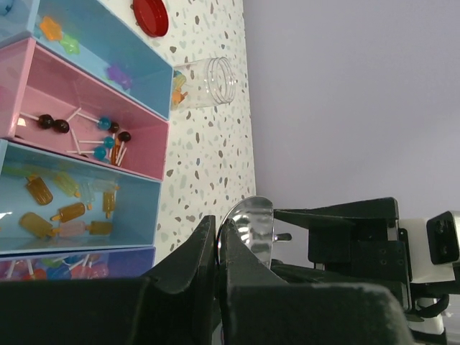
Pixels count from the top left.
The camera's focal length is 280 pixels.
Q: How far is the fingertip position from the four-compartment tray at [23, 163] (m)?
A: 0.208 m
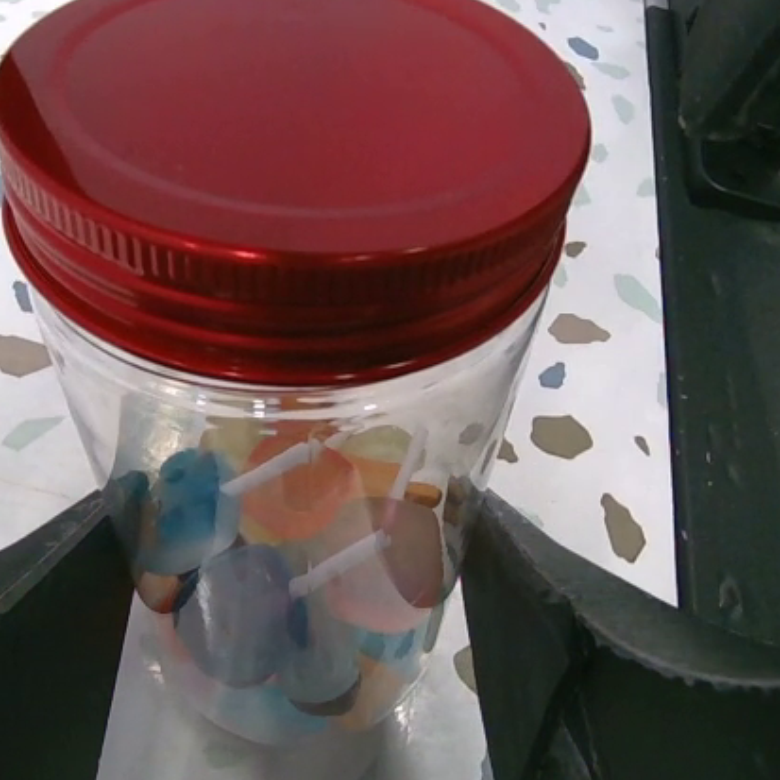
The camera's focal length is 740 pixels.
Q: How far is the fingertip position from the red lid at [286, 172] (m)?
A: 0.093 m
